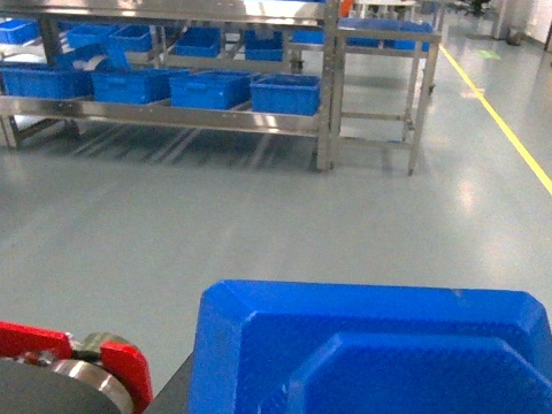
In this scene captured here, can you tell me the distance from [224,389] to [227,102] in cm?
263.7

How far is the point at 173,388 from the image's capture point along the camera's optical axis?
0.075 meters

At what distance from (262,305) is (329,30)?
2495mm

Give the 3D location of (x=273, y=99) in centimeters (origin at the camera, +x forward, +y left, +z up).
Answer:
(251.4, 1.2, 56.8)

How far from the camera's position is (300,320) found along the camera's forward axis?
0.205 feet

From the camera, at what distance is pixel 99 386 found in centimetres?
39.0

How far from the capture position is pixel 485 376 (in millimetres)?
58

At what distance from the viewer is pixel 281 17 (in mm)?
2281

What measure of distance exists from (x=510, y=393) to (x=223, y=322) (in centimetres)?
3.9

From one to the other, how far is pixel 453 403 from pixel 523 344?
0.043 feet

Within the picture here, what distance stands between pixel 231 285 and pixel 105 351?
379mm

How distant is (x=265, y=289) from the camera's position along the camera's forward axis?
0.221 feet

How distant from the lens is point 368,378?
0.188 ft

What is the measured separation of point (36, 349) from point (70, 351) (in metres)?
0.033

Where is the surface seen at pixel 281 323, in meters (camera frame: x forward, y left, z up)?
(0.062, -0.001, -0.016)

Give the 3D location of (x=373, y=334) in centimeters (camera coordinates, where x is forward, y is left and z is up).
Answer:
(6.1, -1.3, -1.7)

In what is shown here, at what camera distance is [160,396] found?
0.075 meters

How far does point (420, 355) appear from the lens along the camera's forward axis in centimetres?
5.9
